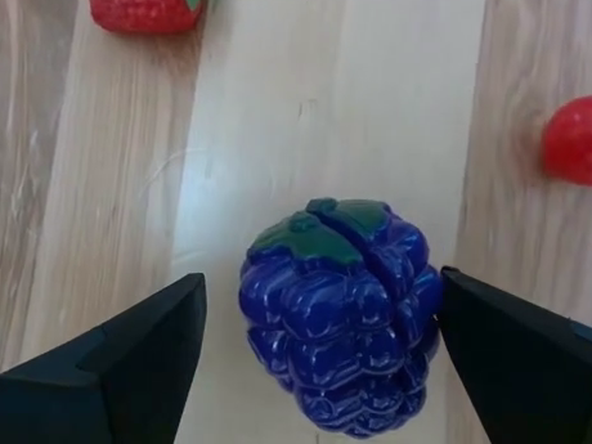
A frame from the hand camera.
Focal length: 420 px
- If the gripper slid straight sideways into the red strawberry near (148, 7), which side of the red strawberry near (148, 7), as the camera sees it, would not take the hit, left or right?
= left
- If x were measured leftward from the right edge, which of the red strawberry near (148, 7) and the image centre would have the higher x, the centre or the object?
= the object
